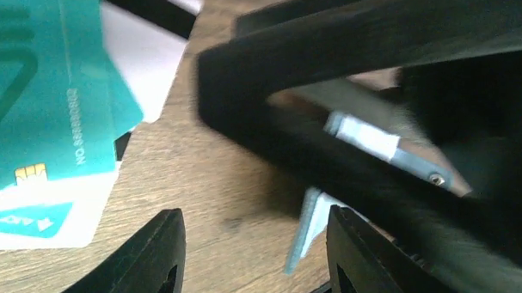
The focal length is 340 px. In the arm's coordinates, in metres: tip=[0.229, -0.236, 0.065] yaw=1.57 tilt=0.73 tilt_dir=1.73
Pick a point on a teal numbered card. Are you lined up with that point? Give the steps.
Teal numbered card: at (36, 68)
Spot straight below the gripper: (155, 151)
Error right in the picture ≈ -0.036 m
Error up in the picture ≈ 0.041 m
Picture right, in the arm's axes = (cos(yaw), sin(yaw)) = (cos(1.57), sin(1.57)) = (0.001, 1.000)
Picture up, in the arm's axes = (-sin(yaw), cos(yaw)) = (-1.000, 0.001)
Move = error right × picture right + error up × picture up = -0.036 × (0.001, 1.000) + 0.041 × (-1.000, 0.001) = (-0.041, -0.036) m
New position = tip + move = (0.229, -0.236) + (-0.041, -0.036) = (0.188, -0.272) m
Length of the move = √((-0.041)² + (-0.036)²) = 0.055 m
Lined up (within 0.02 m)? 0.055 ≥ 0.02, so no
